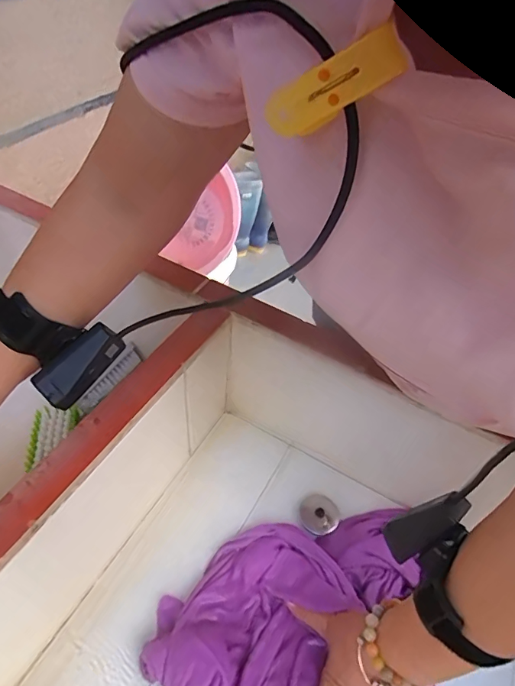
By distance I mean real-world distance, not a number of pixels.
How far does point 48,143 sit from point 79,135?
86 millimetres

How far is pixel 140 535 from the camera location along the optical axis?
0.483 m

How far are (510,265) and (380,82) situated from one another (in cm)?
8.9

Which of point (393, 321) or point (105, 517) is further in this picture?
point (105, 517)

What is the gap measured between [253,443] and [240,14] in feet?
1.532

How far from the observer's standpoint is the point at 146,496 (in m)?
0.509

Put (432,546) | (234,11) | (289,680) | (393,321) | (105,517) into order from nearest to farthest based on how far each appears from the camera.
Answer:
(234,11)
(393,321)
(432,546)
(289,680)
(105,517)

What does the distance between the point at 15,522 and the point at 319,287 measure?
0.267m

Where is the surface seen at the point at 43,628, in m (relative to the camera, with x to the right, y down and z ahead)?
(-0.200, 0.267, 0.414)

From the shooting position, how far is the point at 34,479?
335 mm

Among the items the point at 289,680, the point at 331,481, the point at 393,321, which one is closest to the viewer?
the point at 393,321

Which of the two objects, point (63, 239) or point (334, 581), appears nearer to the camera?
point (63, 239)

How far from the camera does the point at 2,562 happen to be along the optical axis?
0.980 ft

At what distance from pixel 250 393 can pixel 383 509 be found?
8.74 inches

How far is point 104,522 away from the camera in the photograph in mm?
484

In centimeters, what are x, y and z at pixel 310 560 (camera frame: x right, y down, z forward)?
(5.4, 22.3, 45.5)

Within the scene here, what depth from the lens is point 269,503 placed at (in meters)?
0.519

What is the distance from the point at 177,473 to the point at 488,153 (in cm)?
46.6

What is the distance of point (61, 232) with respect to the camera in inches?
13.36

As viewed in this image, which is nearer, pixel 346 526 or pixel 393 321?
pixel 393 321

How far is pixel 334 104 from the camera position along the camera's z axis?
178 millimetres

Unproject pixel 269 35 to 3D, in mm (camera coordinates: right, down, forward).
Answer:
(5, -134, 194)

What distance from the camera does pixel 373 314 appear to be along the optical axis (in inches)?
9.75
